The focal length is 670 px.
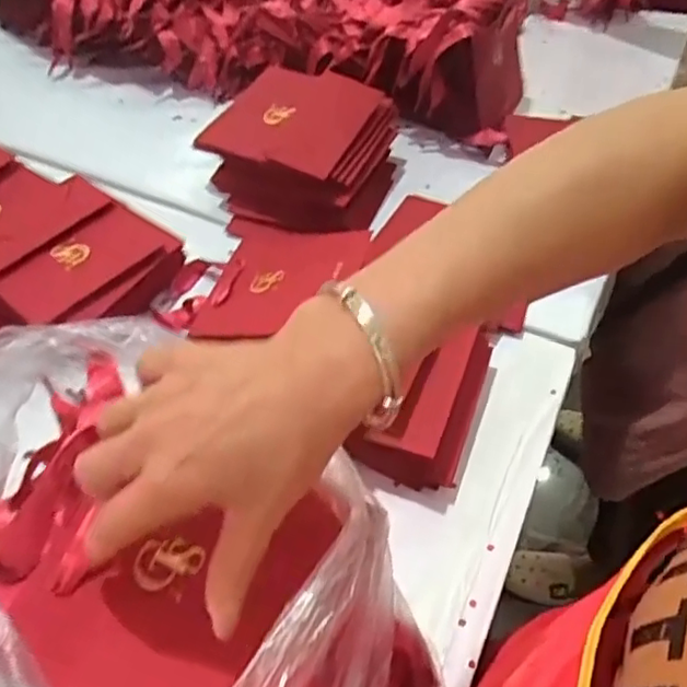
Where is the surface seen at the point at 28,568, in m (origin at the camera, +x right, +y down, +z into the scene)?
(-0.147, 0.105, 0.312)

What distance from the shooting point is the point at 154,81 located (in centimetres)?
87.3

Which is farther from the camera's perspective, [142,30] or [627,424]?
[142,30]

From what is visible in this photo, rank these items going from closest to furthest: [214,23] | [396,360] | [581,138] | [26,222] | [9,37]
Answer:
[396,360] < [581,138] < [26,222] < [214,23] < [9,37]

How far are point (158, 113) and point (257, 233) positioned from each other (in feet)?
0.910

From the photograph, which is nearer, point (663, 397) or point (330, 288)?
point (330, 288)

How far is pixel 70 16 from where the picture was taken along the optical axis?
83.3 cm

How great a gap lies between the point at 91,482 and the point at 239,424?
0.077 meters

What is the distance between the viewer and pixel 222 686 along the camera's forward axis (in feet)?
0.980

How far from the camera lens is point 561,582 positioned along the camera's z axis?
1324mm

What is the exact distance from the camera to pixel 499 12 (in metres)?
0.730

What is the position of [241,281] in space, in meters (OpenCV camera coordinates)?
(-0.093, -0.056, 0.607)

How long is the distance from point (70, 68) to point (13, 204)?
11.84 inches

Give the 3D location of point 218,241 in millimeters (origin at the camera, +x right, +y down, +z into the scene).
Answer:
(-134, -109, 715)

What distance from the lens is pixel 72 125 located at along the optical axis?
2.933ft

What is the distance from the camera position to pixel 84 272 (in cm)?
61.3

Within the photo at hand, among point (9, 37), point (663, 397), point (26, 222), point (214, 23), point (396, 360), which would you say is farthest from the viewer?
point (9, 37)

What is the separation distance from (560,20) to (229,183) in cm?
61.7

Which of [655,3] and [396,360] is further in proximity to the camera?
[655,3]

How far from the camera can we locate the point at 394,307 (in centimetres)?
25.8

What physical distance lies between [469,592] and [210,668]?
0.240 m

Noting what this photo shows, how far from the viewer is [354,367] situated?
250 millimetres

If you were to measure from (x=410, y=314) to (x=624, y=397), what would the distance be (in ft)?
1.962
